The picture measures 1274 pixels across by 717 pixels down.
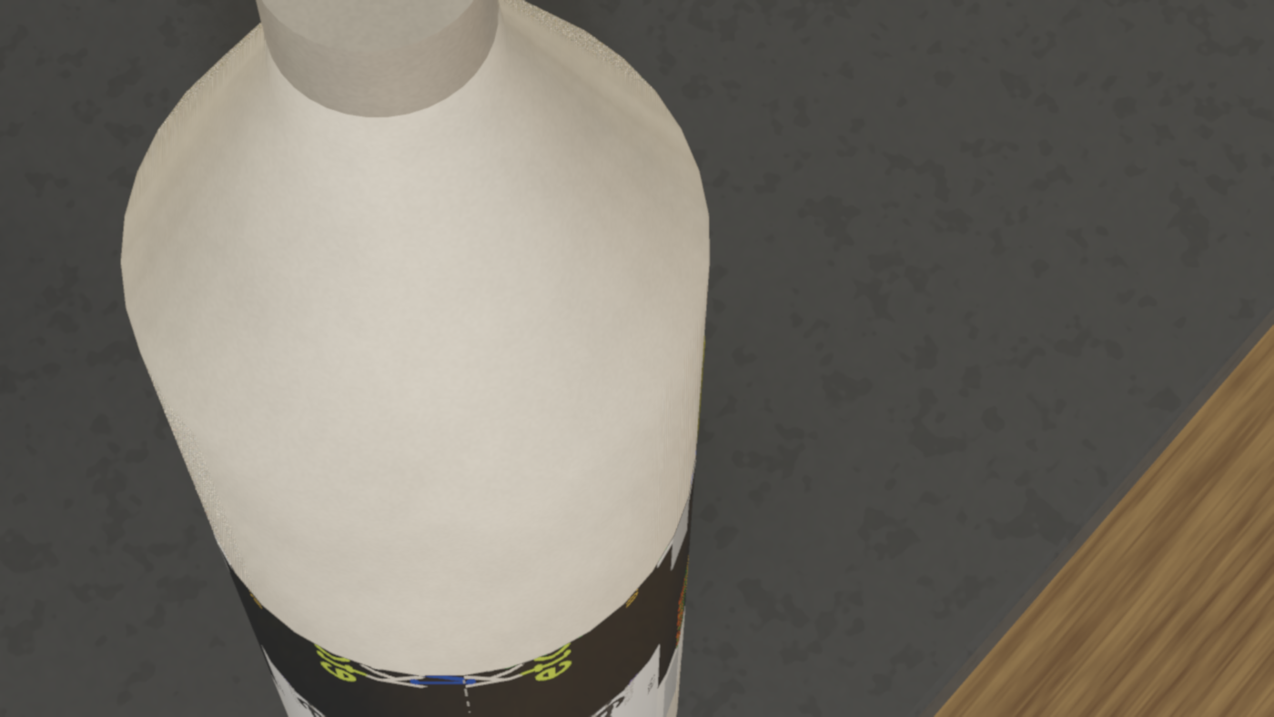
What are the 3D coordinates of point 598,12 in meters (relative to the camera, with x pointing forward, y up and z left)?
(0.674, 0.090, 0.010)

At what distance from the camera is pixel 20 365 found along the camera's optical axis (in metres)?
0.632

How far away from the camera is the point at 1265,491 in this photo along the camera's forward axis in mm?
1481

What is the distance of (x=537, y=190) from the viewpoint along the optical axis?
0.346 metres

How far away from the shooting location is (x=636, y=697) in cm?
50.5

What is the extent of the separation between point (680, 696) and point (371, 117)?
0.299 meters

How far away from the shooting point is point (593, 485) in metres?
0.383

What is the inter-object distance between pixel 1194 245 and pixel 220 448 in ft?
1.126

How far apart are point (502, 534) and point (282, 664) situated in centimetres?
11.0

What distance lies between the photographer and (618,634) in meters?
0.457

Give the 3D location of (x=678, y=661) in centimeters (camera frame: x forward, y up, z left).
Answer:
(54.3, -6.4, -0.9)

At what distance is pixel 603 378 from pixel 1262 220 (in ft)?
1.079

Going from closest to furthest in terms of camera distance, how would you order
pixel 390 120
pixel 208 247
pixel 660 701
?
pixel 390 120, pixel 208 247, pixel 660 701

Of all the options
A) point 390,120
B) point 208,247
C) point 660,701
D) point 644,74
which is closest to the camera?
point 390,120

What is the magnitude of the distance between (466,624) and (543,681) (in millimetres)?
42

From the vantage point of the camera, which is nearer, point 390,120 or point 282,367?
point 390,120

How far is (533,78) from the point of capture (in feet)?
1.127

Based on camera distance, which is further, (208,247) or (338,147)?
(208,247)

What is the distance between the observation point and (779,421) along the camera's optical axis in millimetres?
627

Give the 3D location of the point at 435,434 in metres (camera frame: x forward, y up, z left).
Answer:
(0.360, -0.011, 0.028)

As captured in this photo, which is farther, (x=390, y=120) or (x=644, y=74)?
(x=644, y=74)

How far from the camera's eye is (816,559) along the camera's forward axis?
61.2 cm

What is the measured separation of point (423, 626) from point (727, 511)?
21.0 centimetres
